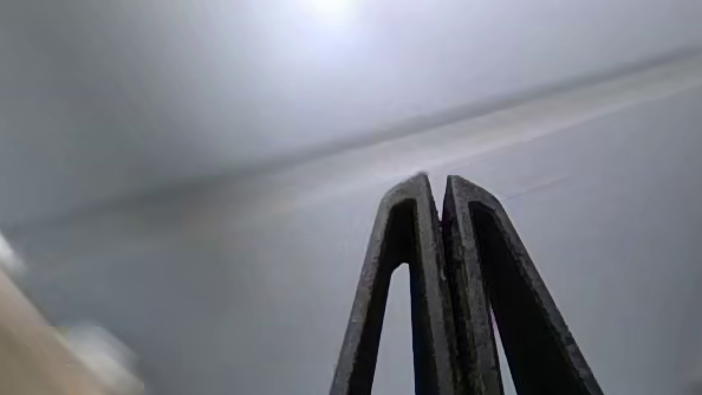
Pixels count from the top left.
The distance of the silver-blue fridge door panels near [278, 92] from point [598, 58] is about 0.22 metres.
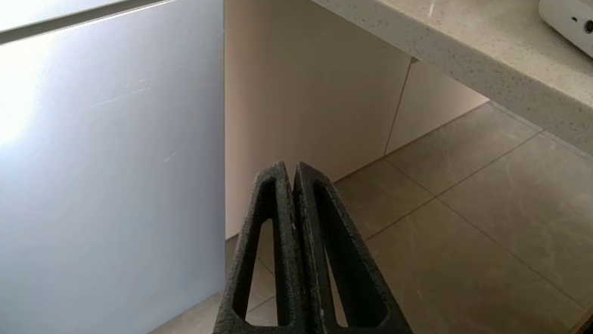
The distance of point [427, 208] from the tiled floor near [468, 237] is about 0.14 metres.
